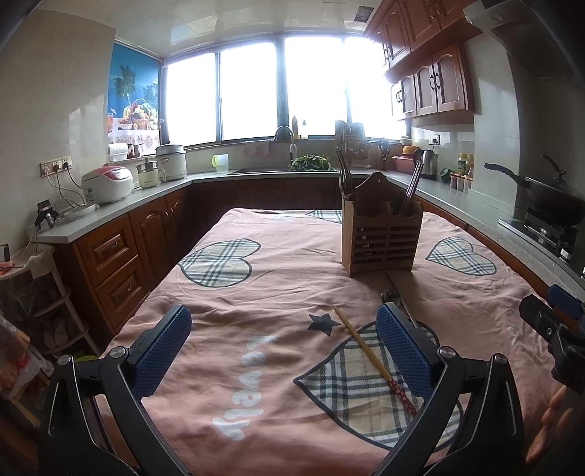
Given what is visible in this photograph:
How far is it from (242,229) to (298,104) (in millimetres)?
1898

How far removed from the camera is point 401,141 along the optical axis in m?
1.85

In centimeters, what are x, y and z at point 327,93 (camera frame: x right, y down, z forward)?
(45.8, -147.6, 189.4)

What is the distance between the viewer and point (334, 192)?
1525 millimetres

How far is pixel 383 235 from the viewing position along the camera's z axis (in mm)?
377

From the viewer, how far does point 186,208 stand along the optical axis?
1.54m

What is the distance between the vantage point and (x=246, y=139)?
211.8cm

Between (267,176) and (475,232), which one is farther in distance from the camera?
(267,176)

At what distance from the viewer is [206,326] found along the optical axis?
0.970 feet

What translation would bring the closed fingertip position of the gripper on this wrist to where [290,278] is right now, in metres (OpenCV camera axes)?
(0.017, 0.035, 0.276)

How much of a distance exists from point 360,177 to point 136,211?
1.42 metres

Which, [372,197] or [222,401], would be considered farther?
[372,197]

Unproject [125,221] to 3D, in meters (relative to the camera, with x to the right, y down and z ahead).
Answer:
(-0.775, -0.092, 0.925)

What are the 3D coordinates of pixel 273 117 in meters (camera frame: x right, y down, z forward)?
(-0.079, -1.237, 2.051)

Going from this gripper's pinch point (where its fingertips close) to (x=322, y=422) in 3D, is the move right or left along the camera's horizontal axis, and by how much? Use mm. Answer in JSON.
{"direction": "right", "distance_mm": 39}

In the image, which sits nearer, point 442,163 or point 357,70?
point 442,163

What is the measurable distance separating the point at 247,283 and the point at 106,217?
2.773 feet

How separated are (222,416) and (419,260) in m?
0.47

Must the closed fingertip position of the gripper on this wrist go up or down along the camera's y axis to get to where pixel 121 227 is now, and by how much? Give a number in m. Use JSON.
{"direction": "up", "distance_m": 0.094}

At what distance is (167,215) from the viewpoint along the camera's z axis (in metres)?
1.31

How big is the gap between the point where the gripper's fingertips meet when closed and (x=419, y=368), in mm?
87

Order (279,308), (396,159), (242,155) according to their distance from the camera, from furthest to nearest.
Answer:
(242,155) → (396,159) → (279,308)

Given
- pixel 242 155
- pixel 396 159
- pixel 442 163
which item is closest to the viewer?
pixel 442 163

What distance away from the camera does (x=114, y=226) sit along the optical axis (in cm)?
84.8

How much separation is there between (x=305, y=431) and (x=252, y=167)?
2087mm

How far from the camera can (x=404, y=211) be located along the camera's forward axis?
15.78 inches
